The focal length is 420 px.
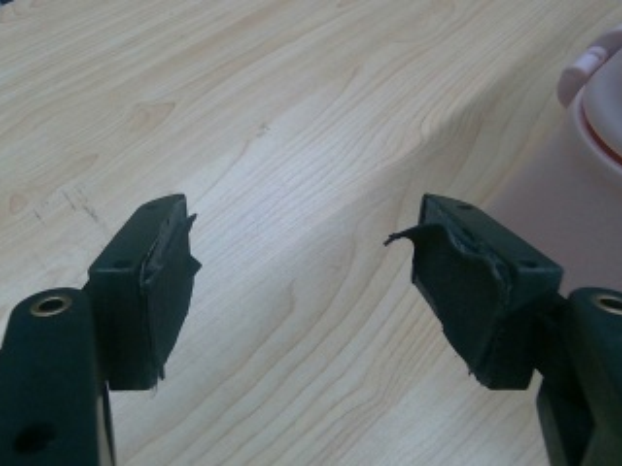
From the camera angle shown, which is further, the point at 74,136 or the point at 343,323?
the point at 74,136

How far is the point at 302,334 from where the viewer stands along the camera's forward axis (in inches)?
9.22

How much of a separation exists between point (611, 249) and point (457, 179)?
142mm

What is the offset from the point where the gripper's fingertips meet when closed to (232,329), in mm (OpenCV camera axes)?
(-43, 46, 117)

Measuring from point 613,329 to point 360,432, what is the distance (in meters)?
0.17

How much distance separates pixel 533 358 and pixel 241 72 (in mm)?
294

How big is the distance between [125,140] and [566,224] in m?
0.26

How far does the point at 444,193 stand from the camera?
0.29 meters

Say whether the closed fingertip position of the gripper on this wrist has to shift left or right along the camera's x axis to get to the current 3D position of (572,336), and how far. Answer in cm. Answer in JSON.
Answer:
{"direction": "right", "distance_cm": 4.3}

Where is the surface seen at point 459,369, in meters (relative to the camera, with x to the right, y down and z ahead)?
(0.080, 0.074, 0.236)

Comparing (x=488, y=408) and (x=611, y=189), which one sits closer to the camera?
(x=611, y=189)

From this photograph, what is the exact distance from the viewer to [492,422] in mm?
226

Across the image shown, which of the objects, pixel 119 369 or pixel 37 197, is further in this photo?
pixel 37 197

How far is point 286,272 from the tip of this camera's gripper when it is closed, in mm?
137

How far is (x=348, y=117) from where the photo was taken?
309 mm

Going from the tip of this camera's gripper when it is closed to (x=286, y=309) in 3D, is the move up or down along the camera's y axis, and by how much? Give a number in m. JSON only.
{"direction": "down", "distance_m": 0.036}

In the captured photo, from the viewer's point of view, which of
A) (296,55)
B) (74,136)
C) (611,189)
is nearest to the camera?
(611,189)

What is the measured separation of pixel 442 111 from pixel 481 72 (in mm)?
57

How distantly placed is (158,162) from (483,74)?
258 millimetres

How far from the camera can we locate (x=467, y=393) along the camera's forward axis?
0.23 m

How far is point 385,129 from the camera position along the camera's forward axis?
308 mm

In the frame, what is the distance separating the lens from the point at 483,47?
35.8cm

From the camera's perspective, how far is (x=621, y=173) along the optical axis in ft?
0.47

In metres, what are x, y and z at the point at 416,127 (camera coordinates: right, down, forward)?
(0.075, -0.076, 0.312)

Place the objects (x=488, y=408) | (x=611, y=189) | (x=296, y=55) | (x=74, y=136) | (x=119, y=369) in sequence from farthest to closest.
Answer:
(x=296, y=55), (x=74, y=136), (x=488, y=408), (x=611, y=189), (x=119, y=369)

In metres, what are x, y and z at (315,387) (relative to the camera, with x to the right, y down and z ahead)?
(0.002, 0.081, 0.222)

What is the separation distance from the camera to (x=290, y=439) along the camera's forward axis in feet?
0.69
